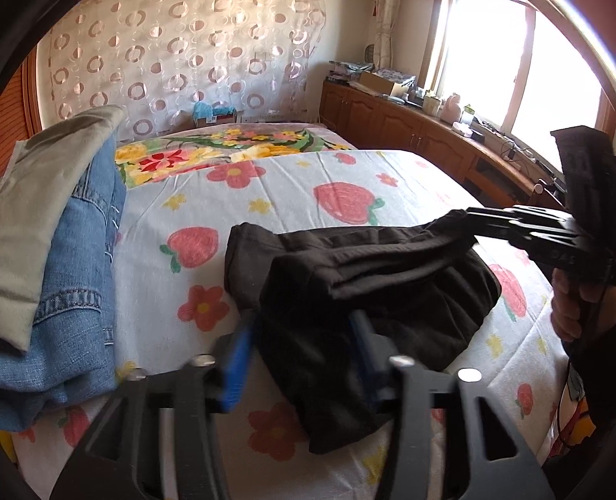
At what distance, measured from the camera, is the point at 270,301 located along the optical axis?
4.71 inches

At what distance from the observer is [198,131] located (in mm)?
1026

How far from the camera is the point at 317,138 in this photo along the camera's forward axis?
1.11 metres

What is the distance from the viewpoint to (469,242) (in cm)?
15.0

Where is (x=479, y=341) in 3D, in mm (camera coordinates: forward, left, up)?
(152, -149, -69)

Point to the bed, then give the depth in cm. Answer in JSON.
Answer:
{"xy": [270, 200], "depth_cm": 22.8}

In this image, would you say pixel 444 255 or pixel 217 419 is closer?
pixel 217 419

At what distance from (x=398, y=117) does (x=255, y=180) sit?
1.46 m

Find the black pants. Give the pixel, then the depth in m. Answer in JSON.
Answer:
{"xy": [370, 292], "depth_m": 0.116}

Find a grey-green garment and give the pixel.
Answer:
(42, 215)

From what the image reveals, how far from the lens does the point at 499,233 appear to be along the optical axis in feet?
0.42

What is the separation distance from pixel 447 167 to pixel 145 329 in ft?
4.78

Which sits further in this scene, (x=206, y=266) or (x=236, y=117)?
(x=236, y=117)

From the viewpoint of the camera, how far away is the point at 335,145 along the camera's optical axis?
42.00 inches

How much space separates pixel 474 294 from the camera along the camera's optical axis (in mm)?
157

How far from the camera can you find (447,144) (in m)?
1.04

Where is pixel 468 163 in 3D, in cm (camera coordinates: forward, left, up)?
(97.3, -88.5, 51.6)

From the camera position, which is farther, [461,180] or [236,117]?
[236,117]

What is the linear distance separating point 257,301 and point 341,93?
2.00 metres

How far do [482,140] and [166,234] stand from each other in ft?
5.56
